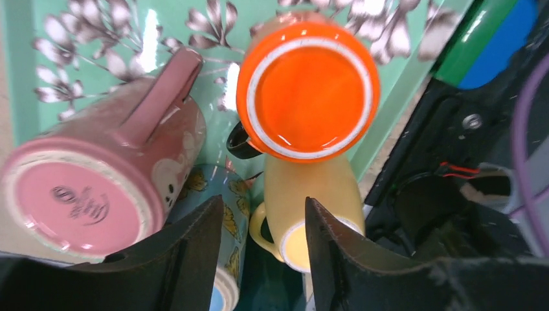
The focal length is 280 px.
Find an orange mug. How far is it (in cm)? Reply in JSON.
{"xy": [307, 87], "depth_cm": 15.0}
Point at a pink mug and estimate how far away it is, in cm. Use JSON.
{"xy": [94, 177], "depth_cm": 14.0}
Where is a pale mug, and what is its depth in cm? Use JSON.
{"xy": [323, 181], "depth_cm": 19.1}
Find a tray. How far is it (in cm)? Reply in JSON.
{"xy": [86, 43], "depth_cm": 21.8}
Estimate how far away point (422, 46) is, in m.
0.216
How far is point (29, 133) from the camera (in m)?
0.251
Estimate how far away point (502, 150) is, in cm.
26.1
